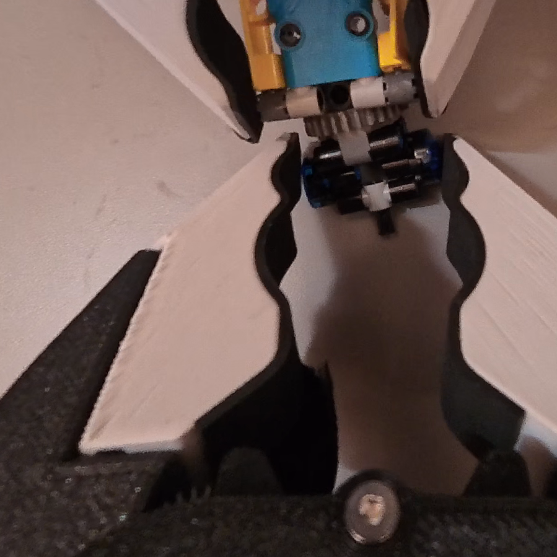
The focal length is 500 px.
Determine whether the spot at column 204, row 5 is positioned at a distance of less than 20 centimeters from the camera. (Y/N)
Y
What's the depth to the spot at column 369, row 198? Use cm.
14 centimeters
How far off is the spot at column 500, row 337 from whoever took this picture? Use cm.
7 centimeters
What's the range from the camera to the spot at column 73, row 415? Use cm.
8 centimeters
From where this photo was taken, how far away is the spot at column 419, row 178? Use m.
0.13 meters
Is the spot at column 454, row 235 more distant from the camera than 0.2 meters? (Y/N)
N
